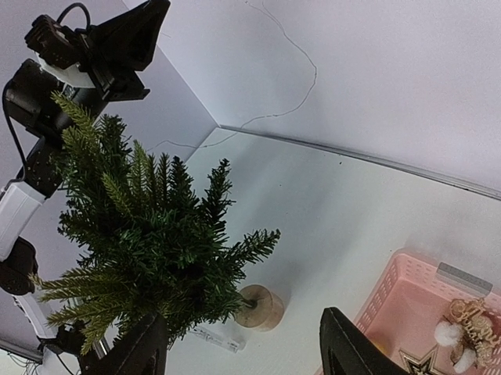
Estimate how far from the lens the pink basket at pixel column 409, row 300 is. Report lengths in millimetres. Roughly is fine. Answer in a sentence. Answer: The distance from the camera to the pink basket is 327 millimeters.
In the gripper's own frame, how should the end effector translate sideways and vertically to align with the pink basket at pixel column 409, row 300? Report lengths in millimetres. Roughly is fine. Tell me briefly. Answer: You'd move 248 millimeters to the right and 208 millimeters down.
